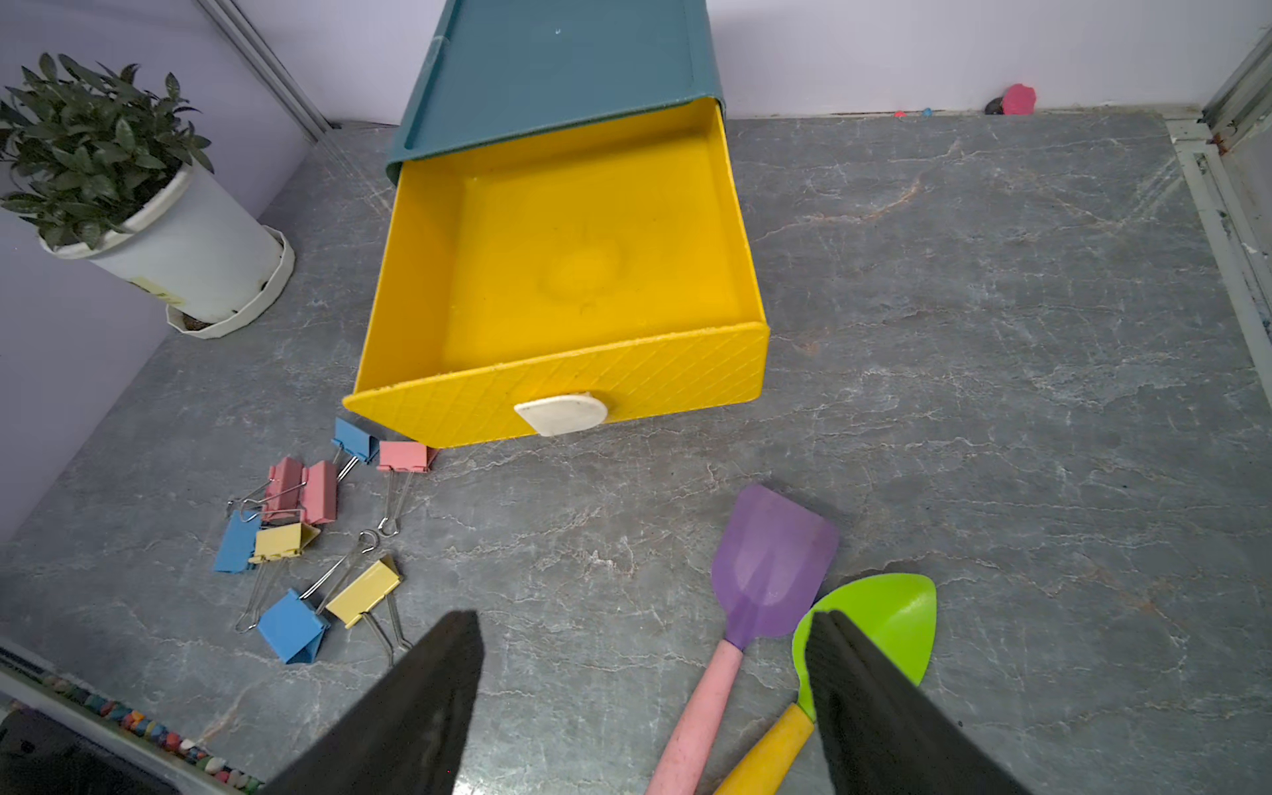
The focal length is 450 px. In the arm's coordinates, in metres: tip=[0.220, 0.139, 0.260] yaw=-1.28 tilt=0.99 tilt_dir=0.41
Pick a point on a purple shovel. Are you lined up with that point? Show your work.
Purple shovel: pixel (779, 542)
Where the gripper would land if it went straight down: (705, 654)
Gap right in the picture ≈ 0.058 m
Gap up in the picture ≈ 0.065 m
Picture right, in the arm's axes = (cos(yaw), sin(yaw)) = (cos(-1.28), sin(-1.28)) = (0.287, -0.958)
Picture up, in the arm's axes = (-sin(yaw), cos(yaw)) = (0.958, 0.287)
Move = gap right × picture right + gap up × picture up = 0.058 × (0.287, -0.958) + 0.065 × (0.958, 0.287) = (0.079, -0.037) m
Target = tip + move = (0.220, 0.139) + (0.079, -0.037) = (0.299, 0.102) m
Distance to move = √(0.079² + (-0.037)²) = 0.087 m
Lined up (within 0.02 m)? 0.087 ≥ 0.02, so no
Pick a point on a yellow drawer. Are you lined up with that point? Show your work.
Yellow drawer: pixel (567, 274)
Where the gripper would land if it went straight down: (705, 654)
Gap right in the picture ≈ -0.062 m
Gap up in the picture ≈ 0.184 m
Picture right, in the arm's axes = (cos(yaw), sin(yaw)) = (cos(-1.28), sin(-1.28)) = (0.287, -0.958)
Picture up, in the arm's axes = (-sin(yaw), cos(yaw)) = (0.958, 0.287)
Move = gap right × picture right + gap up × picture up = -0.062 × (0.287, -0.958) + 0.184 × (0.958, 0.287) = (0.158, 0.112) m
Target = tip + move = (0.220, 0.139) + (0.158, 0.112) = (0.378, 0.251) m
Distance to move = √(0.158² + 0.112²) = 0.194 m
Lined up (within 0.02 m)? 0.194 ≥ 0.02, so no
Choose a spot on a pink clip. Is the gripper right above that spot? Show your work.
Pink clip: pixel (404, 456)
Where the gripper would land if it went straight down: (705, 654)
Gap right in the picture ≈ -0.262 m
Gap up in the picture ≈ 0.144 m
Picture right, in the arm's axes = (cos(yaw), sin(yaw)) = (cos(-1.28), sin(-1.28)) = (0.287, -0.958)
Picture up, in the arm's axes = (-sin(yaw), cos(yaw)) = (0.958, 0.287)
Move = gap right × picture right + gap up × picture up = -0.262 × (0.287, -0.958) + 0.144 × (0.958, 0.287) = (0.063, 0.292) m
Target = tip + move = (0.220, 0.139) + (0.063, 0.292) = (0.283, 0.431) m
Distance to move = √(0.063² + 0.292²) = 0.299 m
Lined up (within 0.02 m)? 0.299 ≥ 0.02, so no
